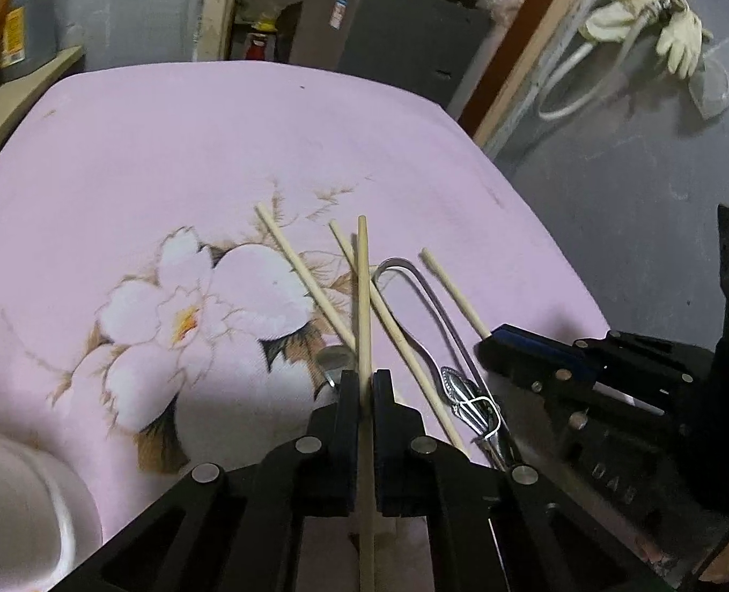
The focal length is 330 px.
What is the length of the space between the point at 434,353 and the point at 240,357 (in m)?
0.09

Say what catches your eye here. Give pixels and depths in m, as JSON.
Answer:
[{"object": "pink flowered tablecloth", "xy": [156, 160], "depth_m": 0.160}, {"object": "dark cabinet", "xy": [403, 37], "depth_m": 0.763}]

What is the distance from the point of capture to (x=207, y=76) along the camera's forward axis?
225 millimetres

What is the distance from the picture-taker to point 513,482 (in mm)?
61

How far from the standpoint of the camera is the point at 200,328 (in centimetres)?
12.2

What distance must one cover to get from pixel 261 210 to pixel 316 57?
1.05m

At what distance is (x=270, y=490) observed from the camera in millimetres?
61

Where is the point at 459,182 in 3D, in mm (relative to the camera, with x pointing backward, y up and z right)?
(-247, 92, 77)

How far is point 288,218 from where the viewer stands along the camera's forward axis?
16.9cm

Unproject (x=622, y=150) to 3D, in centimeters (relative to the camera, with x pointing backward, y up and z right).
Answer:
(-52.9, 33.5, 59.6)

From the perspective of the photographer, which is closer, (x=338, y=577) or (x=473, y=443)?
(x=338, y=577)

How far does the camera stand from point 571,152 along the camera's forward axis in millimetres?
663

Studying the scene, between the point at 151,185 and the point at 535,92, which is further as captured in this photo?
the point at 535,92

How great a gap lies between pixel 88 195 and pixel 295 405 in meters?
0.17

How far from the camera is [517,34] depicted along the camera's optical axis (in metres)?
0.56

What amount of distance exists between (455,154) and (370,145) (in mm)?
90

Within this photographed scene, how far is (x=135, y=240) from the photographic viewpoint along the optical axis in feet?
0.43

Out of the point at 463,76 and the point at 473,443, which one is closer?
the point at 473,443
